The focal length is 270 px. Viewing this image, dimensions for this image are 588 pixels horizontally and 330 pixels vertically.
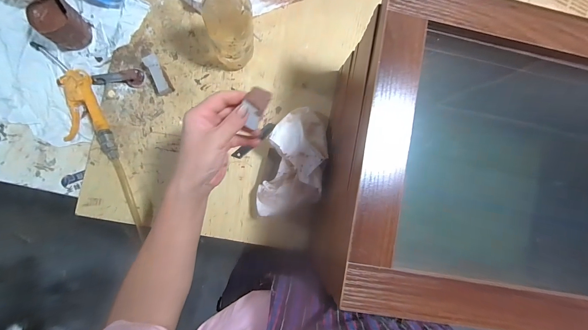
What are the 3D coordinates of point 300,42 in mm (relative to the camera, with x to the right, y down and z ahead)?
(12, -241, 538)

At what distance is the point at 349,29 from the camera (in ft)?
1.735

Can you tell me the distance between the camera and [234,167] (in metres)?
0.513

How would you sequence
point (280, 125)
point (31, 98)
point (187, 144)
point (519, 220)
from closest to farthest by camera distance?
point (187, 144) → point (280, 125) → point (31, 98) → point (519, 220)

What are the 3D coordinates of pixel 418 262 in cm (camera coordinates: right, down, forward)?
(33.9, 26.4, 74.4)

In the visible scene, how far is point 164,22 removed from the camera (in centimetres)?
51.6

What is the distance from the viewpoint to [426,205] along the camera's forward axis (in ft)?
2.454

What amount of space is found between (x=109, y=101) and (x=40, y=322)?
150.5 cm

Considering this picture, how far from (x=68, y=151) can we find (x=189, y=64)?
10.70 inches

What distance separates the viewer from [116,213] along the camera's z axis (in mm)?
492

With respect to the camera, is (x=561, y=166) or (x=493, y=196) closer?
(x=561, y=166)

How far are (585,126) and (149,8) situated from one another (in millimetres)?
809

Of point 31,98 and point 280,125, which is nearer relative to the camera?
point 280,125

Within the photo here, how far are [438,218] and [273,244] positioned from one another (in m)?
0.473

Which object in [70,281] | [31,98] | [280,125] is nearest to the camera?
[280,125]

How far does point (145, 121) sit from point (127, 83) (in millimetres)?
77

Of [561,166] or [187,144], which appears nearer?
[187,144]

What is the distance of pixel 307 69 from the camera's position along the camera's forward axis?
0.539 m

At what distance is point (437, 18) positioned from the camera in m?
0.287

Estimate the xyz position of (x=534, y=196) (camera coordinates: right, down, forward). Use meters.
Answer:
(0.476, 0.063, 0.542)

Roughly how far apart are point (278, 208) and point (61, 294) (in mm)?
1609

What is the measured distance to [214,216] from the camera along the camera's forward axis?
0.505 meters

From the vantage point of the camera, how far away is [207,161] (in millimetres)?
322
